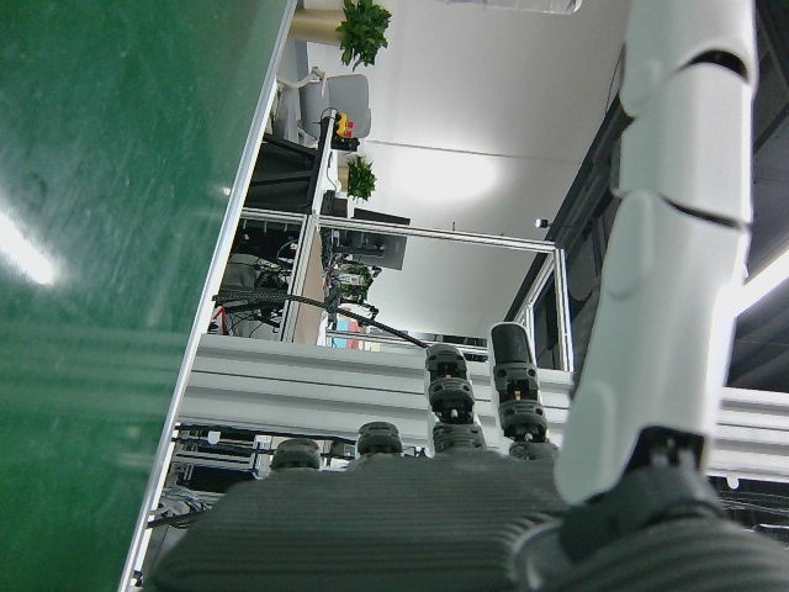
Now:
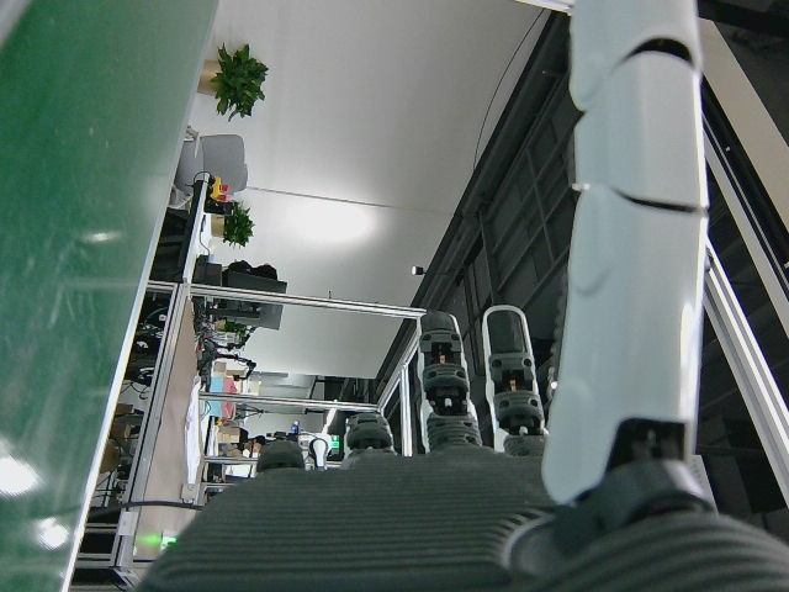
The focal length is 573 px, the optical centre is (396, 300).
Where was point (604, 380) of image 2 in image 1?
moved
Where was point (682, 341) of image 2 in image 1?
moved
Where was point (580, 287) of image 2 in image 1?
moved
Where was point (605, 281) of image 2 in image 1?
moved
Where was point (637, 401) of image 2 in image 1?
moved
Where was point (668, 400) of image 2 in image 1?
moved
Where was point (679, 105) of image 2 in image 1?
moved
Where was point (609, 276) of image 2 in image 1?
moved
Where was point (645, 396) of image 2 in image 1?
moved
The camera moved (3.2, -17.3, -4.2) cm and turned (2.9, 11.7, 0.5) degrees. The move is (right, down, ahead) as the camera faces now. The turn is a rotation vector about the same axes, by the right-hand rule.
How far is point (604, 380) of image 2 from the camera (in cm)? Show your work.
In image 1: it moved, so can't triangulate
Depth ≈ 10.6 cm
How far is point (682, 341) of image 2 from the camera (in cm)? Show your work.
In image 1: it moved, so can't triangulate
Depth ≈ 10.4 cm
